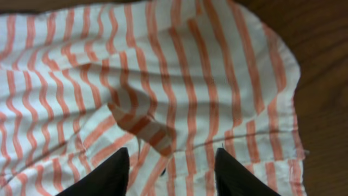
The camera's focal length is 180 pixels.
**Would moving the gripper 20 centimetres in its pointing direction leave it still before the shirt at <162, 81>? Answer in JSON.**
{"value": false}

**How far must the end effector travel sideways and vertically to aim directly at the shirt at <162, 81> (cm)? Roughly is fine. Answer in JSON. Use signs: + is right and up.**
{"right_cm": -1, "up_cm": 1}

